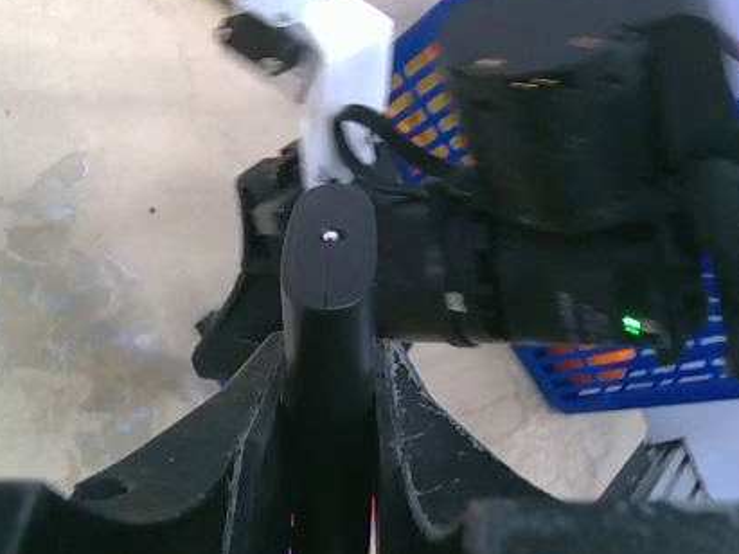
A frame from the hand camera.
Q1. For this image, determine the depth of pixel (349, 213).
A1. 11.5 cm.

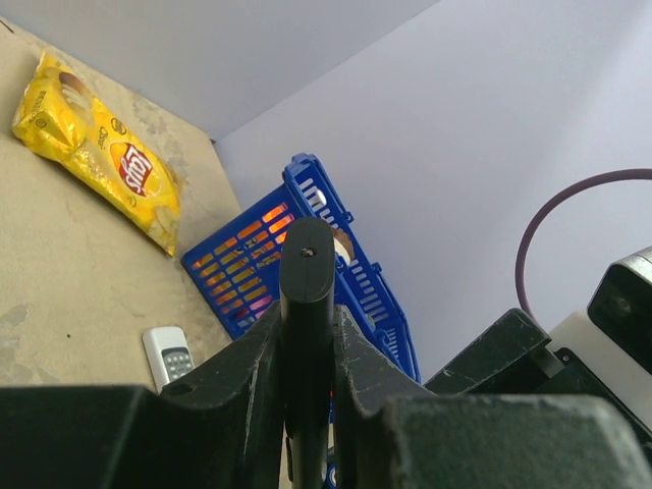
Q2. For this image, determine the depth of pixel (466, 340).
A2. 78.7 cm.

